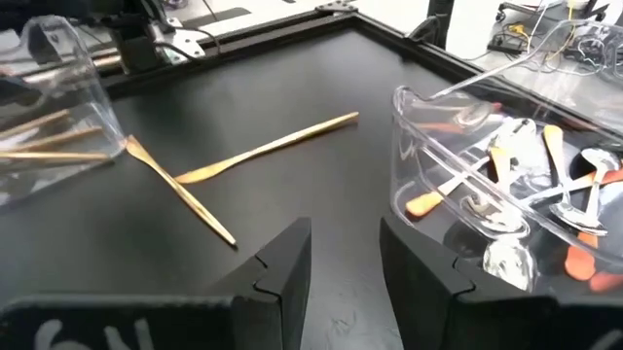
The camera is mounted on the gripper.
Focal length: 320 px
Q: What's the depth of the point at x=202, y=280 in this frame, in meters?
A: That's 0.255 m.
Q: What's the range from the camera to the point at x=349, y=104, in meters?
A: The point at x=349, y=104 sits about 0.421 m away.
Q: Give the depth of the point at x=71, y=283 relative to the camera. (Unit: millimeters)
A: I'd say 258 mm.
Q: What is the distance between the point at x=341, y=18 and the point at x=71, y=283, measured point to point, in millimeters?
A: Looks like 566 mm.
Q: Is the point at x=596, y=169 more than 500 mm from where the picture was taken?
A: No.
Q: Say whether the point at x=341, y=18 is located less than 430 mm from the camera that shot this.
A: No.
